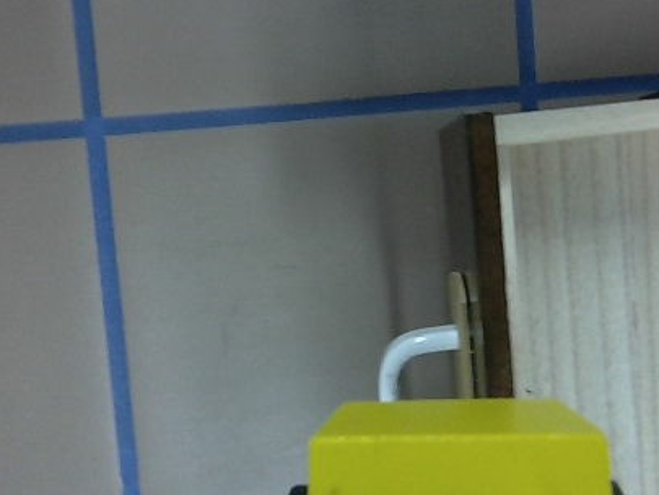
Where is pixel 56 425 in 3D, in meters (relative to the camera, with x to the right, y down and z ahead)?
(-0.155, 0.102, 0.450)

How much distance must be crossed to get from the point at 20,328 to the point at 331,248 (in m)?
0.18

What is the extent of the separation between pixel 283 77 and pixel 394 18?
0.07m

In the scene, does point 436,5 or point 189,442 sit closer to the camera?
point 436,5

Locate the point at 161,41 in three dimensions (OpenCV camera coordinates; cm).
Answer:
(-9.0, -11.2, 42.2)

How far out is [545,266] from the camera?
0.34 meters

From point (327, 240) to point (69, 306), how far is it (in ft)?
0.49

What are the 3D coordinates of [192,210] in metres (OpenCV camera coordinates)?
(-0.076, -0.020, 0.435)

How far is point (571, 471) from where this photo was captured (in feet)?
0.42

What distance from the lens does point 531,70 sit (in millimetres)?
425

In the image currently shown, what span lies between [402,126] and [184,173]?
124mm

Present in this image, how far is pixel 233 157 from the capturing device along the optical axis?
43.1cm

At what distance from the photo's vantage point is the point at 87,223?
435mm

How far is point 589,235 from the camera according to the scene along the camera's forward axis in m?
0.34

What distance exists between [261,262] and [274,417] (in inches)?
3.60

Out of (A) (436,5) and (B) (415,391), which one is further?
(B) (415,391)

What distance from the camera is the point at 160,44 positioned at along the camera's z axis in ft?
1.39

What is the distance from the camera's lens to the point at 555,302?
1.130ft

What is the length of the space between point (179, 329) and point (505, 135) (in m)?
0.24

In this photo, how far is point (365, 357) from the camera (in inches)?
17.54
